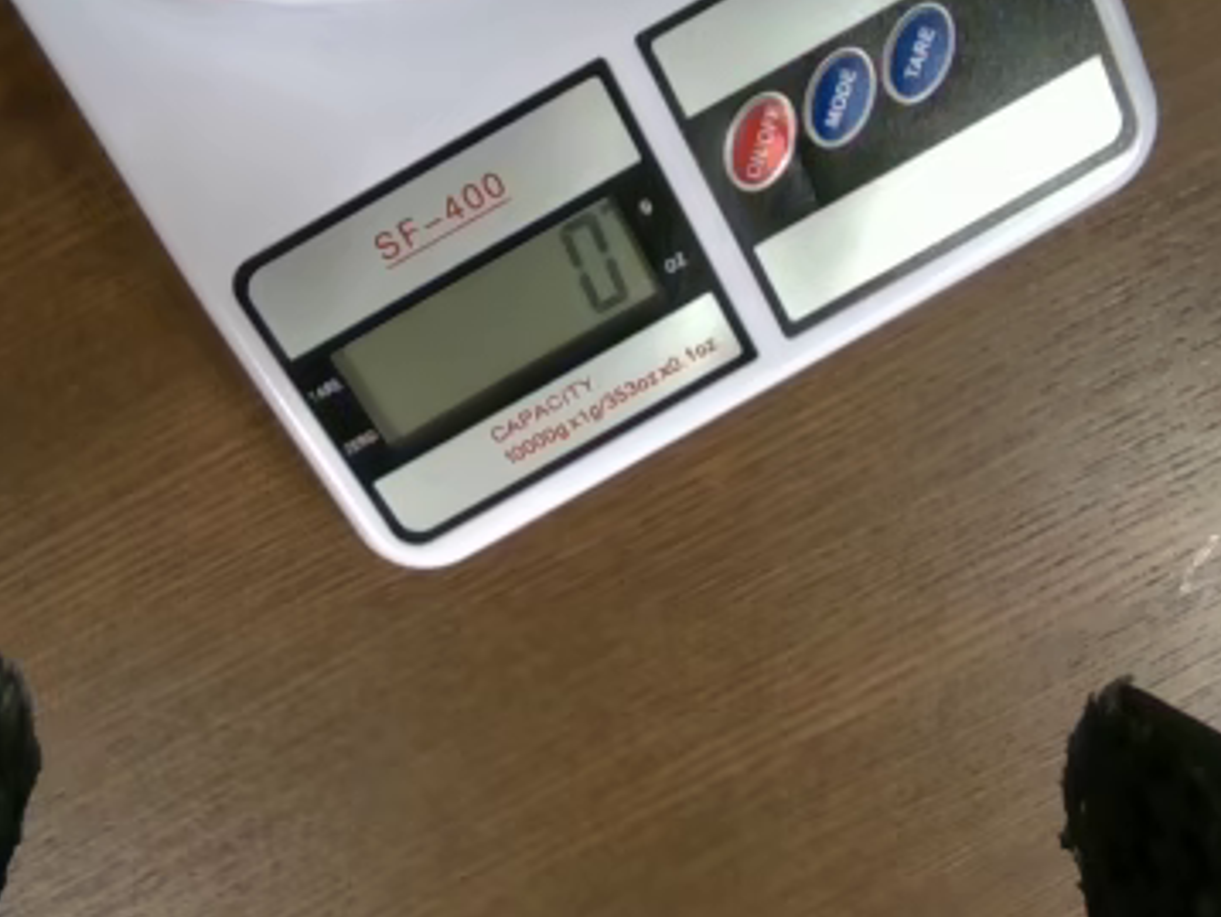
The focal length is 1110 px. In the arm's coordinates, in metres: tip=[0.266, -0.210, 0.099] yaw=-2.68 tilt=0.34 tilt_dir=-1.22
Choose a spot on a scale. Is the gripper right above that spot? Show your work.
Scale: pixel (499, 243)
Spot straight below the gripper: (544, 481)
Error right in the image ≈ -0.008 m
Error up in the image ≈ 0.041 m
Image right, in the arm's axes = (cos(yaw), sin(yaw)) = (cos(-2.68), sin(-2.68)) = (-0.895, -0.445)
Image up, in the arm's axes = (-sin(yaw), cos(yaw)) = (0.445, -0.895)
Move = error right · image right + error up · image up = -0.008 · (-0.895, -0.445) + 0.041 · (0.445, -0.895) = (0.025, -0.033) m
New position = tip + move = (0.266, -0.210) + (0.025, -0.033) = (0.291, -0.243) m
Length of the move = √(0.025² + (-0.033)²) = 0.041 m
Lined up (within 0.02 m)? 0.041 ≥ 0.02, so no
